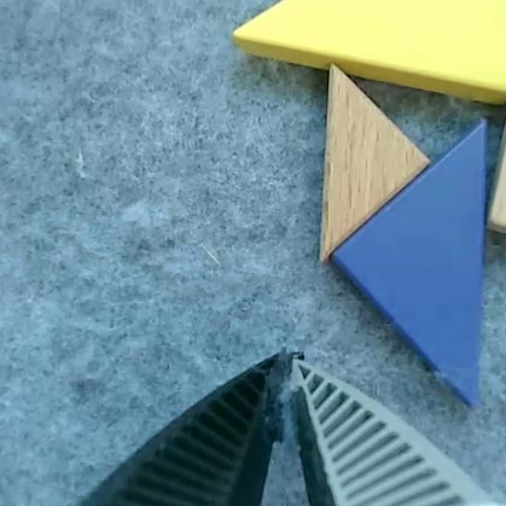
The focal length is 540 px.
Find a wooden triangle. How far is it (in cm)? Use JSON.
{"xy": [371, 160], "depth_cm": 12.7}
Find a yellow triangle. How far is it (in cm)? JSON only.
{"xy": [457, 45], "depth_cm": 12.7}
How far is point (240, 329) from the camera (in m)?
0.14
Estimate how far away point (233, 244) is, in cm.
13.7
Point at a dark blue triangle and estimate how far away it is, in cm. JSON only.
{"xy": [413, 259], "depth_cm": 12.4}
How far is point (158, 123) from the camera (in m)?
0.14
